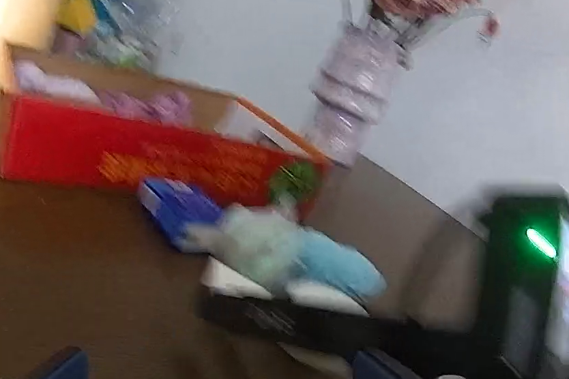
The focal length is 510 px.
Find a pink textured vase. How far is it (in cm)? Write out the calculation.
Location: (353, 88)
Opposite edges: (318, 74), (385, 108)
Size in the image = sqrt((385 - 318)**2 + (108 - 74)**2) = 75 px
Real size ~ 13.3 cm
Depth = focal length * real size / size in the image = 510 * 13.3 / 75 = 90.4 cm
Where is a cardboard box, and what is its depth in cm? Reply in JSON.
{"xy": [239, 153], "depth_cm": 46.6}
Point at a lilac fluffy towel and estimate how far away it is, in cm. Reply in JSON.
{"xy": [166, 106], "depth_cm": 59.4}
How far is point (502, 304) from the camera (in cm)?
16.3
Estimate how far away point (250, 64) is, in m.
1.582
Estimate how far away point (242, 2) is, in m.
1.671
